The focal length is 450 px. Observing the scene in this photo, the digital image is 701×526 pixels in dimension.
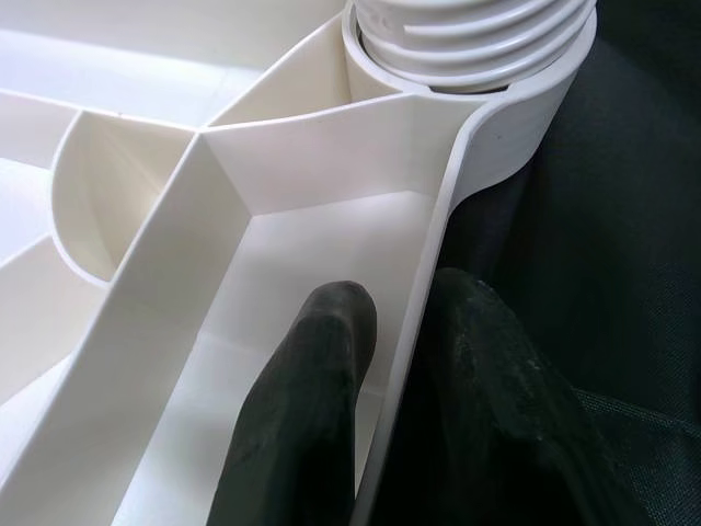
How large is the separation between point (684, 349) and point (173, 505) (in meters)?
0.126

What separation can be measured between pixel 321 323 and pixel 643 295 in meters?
0.081

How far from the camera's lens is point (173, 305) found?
0.394ft

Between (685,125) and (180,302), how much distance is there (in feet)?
0.485

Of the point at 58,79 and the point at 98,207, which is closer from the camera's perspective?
the point at 98,207

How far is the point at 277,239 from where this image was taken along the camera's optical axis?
0.461ft

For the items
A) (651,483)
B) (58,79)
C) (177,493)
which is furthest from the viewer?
(58,79)

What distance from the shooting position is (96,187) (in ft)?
0.425

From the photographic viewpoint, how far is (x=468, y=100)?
9.2cm

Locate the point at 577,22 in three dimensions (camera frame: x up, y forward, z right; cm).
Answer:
(4.7, 8.8, 4.4)

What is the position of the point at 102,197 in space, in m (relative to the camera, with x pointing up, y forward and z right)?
(0.019, 0.130, -0.074)

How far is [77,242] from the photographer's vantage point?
0.119 meters

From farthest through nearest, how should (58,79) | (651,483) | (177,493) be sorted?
(58,79) → (177,493) → (651,483)

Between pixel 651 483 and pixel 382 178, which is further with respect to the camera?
pixel 382 178

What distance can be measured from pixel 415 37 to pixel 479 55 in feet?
0.043

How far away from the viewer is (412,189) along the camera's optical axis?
0.134 m

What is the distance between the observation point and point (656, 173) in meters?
0.119

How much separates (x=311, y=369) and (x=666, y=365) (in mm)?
83

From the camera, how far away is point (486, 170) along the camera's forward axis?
0.373 feet

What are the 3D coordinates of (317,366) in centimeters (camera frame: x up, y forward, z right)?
(-1.5, 6.4, -0.5)

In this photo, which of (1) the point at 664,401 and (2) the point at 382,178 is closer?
(1) the point at 664,401

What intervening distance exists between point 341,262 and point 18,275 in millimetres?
87

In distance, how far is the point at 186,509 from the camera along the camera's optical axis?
0.360ft
